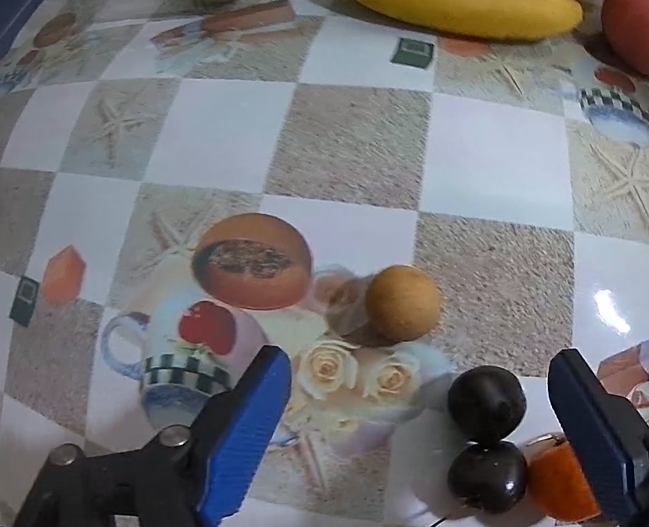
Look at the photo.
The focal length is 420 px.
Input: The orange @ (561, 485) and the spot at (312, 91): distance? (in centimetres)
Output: roughly 19 cm
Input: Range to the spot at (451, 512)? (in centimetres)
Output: roughly 13 cm
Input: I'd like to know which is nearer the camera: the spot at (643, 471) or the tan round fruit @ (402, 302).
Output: the spot at (643, 471)
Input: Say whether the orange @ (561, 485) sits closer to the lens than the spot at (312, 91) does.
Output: yes
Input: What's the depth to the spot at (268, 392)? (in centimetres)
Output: roughly 10 cm
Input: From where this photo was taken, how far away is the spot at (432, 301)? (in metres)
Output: roughly 0.14 m
